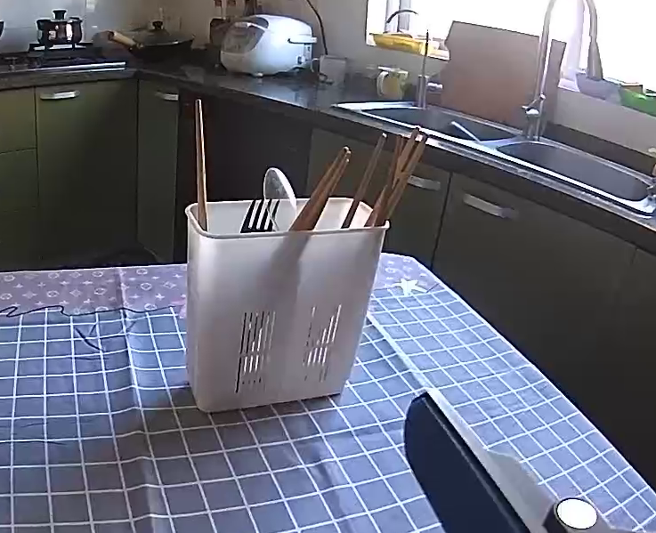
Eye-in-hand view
Where in the image can you see a pale spoon?
(279, 190)
Estimate depth: the white plastic caddy. Don't use digits.
Three hundred ninety-six millimetres.
Estimate the camera's range to the spot at pixel (114, 184). Don't use digits.
One thousand nine hundred forty-five millimetres.
Does the camera see the spot at pixel (307, 46) at a greater distance than the spot at pixel (11, 399)?
Yep.
How far is the wooden chopsticks at (398, 181) from where the picture was taken? Don't use digits.
Three hundred ninety-four millimetres.
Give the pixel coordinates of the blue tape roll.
Not in view.
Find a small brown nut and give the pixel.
Not in this picture.
